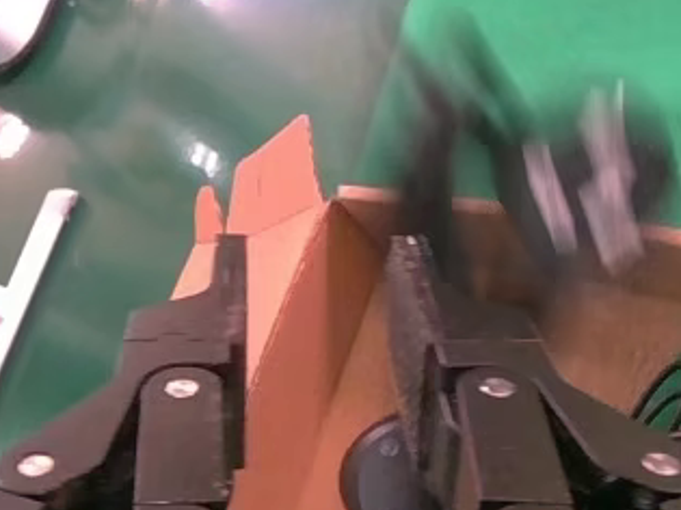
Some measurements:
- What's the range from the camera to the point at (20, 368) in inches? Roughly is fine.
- 70 inches
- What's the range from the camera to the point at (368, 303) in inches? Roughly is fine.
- 17 inches
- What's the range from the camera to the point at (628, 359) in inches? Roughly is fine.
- 14 inches
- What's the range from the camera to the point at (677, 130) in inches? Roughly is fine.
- 15 inches
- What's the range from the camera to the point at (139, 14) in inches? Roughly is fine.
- 80 inches
